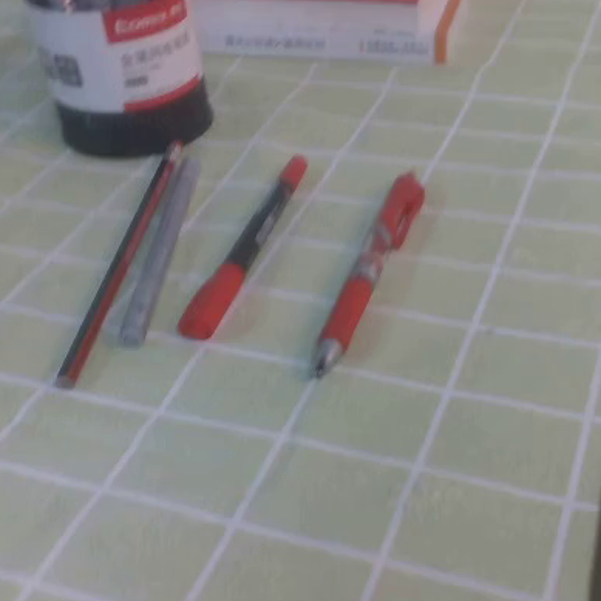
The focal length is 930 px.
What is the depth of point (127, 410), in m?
0.337
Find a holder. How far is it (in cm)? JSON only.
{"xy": [119, 78], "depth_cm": 46.4}
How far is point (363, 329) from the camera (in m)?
0.361
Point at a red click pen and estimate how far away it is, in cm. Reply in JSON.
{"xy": [366, 277], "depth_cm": 37.1}
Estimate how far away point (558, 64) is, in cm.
51.9
